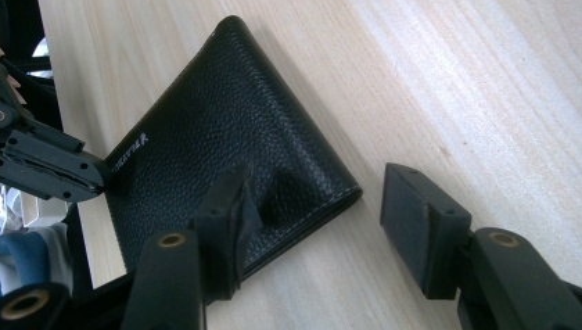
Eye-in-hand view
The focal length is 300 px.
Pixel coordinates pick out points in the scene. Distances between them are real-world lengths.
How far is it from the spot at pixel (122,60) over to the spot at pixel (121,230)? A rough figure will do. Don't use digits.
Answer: one hundred five millimetres
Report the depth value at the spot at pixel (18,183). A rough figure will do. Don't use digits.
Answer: one hundred forty millimetres
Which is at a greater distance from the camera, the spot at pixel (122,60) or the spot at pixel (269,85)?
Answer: the spot at pixel (122,60)
